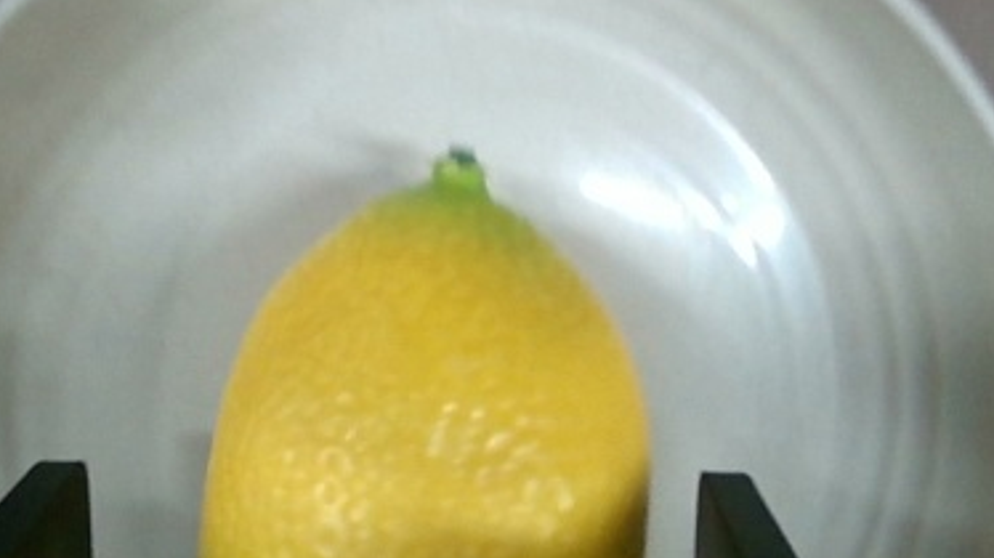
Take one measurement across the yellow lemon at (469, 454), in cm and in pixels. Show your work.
Real size ≈ 5.9 cm
Endpoints: (211, 454), (649, 454)
Size in pixels = 649 - 211 = 438 px
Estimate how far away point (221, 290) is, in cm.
17.1
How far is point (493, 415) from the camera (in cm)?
12.8
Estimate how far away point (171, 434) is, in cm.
17.1
